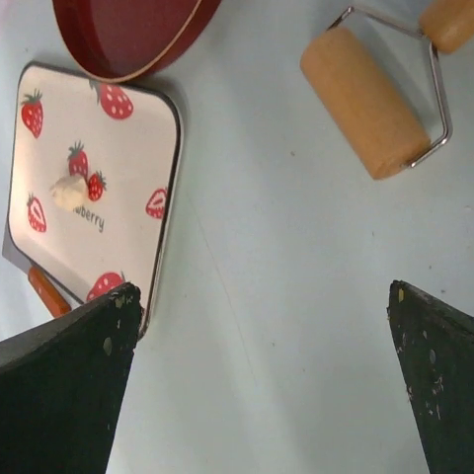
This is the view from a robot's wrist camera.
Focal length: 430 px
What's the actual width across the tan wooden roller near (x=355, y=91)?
Somewhere near 3.9cm.

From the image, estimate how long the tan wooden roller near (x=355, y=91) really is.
About 9.5cm, I think.

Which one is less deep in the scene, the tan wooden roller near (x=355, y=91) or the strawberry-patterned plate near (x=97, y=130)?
The tan wooden roller is the nearer one.

